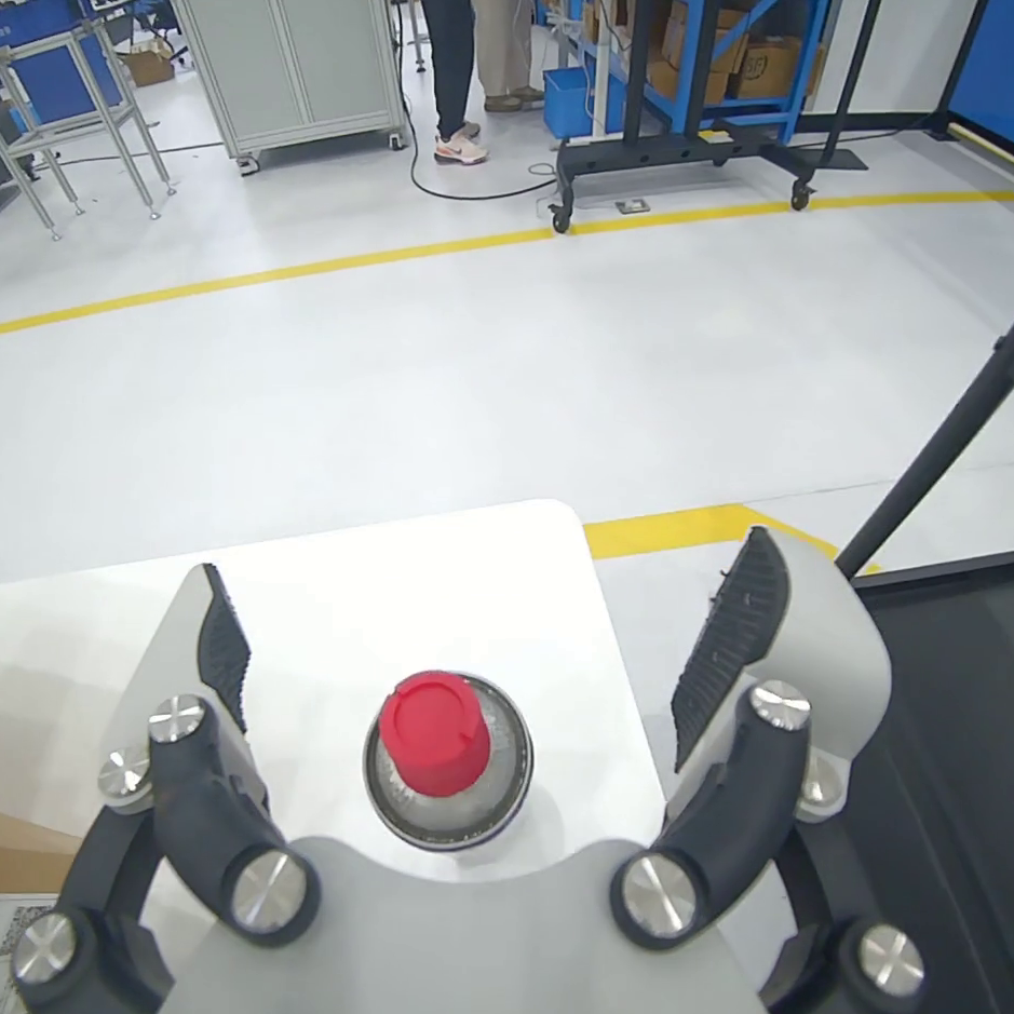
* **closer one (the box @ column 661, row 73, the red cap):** the red cap
